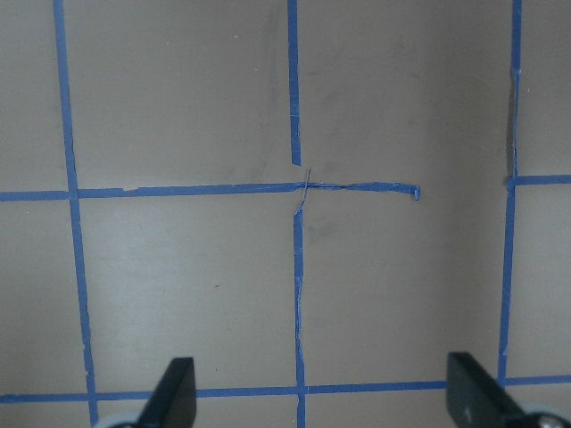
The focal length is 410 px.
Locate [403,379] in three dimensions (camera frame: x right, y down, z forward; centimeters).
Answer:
(13.9, 19.4, 49.0)

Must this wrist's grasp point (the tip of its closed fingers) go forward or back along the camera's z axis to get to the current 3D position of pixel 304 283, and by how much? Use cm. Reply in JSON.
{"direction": "forward", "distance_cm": 31.1}

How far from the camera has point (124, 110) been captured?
1.446 ft

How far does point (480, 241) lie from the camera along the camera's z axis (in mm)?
467

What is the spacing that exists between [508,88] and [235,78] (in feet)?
0.95

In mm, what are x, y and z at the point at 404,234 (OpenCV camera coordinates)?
(132, 22, 464)

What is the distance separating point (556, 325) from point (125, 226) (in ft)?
1.67

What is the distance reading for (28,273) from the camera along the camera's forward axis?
0.47 meters

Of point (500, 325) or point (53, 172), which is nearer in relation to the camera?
point (53, 172)

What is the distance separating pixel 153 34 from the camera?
0.43m

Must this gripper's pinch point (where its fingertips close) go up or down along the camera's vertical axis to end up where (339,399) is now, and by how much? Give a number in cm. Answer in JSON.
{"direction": "down", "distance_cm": 16.2}

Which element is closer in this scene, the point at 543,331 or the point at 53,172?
the point at 53,172

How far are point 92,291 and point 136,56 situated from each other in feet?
0.86

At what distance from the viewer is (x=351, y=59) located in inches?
17.17

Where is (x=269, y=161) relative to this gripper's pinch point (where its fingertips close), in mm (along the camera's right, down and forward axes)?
(-30, -116, 290)

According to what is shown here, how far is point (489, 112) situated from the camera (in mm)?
446

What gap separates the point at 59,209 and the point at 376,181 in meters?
0.35

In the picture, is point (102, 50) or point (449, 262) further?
point (449, 262)

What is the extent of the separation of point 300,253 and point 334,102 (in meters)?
0.17

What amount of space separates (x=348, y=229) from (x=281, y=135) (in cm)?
12.8

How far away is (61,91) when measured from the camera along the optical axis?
0.44 m

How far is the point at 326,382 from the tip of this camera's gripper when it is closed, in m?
0.36

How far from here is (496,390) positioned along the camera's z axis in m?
0.12

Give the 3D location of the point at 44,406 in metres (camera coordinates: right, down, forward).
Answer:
(-0.288, 0.227, 0.488)

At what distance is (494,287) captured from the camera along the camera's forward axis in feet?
1.56
